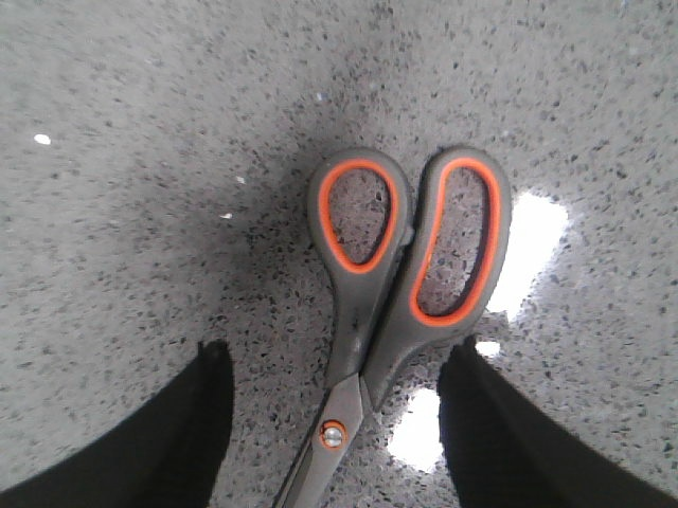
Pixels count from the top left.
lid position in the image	No lid in this image.
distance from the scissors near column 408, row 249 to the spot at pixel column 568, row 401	8.4 cm.
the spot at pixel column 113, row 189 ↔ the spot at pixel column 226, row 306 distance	6.9 cm.
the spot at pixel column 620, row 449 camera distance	19.9 cm.
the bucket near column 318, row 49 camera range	Can't see any bucket.
